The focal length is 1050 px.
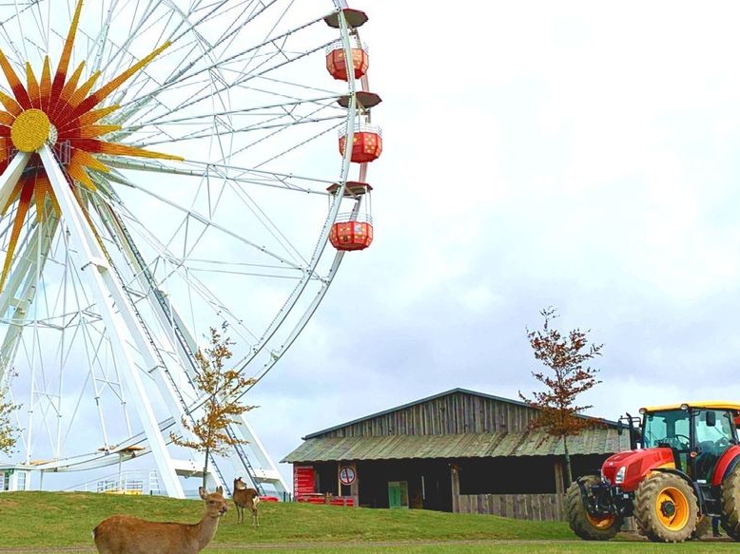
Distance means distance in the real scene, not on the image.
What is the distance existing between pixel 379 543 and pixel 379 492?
20.8 meters

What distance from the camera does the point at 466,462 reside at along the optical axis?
4107 cm

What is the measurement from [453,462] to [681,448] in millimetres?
18772

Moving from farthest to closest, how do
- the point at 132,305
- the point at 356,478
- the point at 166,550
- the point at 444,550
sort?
the point at 356,478 → the point at 132,305 → the point at 444,550 → the point at 166,550

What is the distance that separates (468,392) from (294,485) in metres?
8.00

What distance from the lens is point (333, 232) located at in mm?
30689

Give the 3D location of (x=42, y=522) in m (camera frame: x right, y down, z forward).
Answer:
(-8.03, 6.01, 25.66)

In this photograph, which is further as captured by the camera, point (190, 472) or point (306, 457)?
point (306, 457)

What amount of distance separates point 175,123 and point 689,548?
20.3 metres

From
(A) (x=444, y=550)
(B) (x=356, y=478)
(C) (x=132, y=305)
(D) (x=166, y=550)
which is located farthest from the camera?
(B) (x=356, y=478)

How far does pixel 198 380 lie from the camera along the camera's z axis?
31.3m

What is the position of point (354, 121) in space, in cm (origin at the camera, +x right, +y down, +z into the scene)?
(-48, -475, 3183)

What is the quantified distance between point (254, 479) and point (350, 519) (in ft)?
23.0

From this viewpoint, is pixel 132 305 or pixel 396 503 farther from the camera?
pixel 396 503

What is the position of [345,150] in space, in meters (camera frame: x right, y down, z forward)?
(-0.73, -3.79, 31.33)

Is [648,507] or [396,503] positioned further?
[396,503]

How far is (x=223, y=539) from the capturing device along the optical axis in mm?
23670

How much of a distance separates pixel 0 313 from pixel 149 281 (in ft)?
18.9

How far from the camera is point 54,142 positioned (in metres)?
32.1

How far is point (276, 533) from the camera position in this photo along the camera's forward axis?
24.9m

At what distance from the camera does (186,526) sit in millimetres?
9938

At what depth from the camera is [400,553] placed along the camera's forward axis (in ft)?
59.3

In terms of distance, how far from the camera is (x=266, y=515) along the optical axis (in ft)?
89.7
